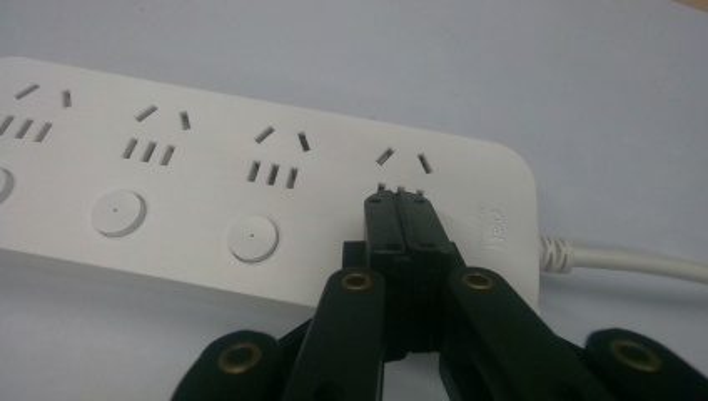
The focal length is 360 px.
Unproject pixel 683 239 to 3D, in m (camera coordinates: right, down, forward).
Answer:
(0.141, 0.017, 0.154)

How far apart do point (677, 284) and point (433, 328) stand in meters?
0.132

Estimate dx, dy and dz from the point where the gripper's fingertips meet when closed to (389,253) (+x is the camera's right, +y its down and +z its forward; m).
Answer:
(-0.001, 0.004, -0.038)

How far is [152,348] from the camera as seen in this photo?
0.406 feet

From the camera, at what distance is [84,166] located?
114 millimetres

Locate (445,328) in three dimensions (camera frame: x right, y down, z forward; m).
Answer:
(0.019, 0.026, 0.074)

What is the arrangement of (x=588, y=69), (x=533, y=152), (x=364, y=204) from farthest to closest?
1. (x=588, y=69)
2. (x=533, y=152)
3. (x=364, y=204)

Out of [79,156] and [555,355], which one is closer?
[555,355]

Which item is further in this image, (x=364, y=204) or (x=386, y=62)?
(x=386, y=62)

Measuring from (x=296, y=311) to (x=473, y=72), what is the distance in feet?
0.476

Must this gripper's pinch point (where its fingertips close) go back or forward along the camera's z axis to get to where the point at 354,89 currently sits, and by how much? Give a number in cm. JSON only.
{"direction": "forward", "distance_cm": 6.1}

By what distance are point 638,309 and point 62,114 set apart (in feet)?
0.726

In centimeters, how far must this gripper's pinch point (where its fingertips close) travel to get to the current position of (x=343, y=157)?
2.6

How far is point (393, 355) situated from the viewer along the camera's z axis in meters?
0.079

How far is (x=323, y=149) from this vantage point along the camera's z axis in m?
0.122

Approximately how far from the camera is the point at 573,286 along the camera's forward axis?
0.142 metres

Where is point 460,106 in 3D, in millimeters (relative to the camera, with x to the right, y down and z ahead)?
(51, -45, 174)

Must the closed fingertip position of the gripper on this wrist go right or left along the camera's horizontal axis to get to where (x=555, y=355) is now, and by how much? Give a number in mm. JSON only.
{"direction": "right", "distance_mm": 21}

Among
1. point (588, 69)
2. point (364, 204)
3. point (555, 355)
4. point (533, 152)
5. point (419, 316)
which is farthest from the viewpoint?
point (588, 69)

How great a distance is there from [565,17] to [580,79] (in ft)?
0.141

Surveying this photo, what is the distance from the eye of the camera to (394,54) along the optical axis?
0.604ft

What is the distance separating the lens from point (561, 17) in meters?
0.200

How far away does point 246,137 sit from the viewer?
122 mm

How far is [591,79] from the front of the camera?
0.185m

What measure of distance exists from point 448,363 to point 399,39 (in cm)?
16.3

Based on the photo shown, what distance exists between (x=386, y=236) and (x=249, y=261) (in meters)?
0.047
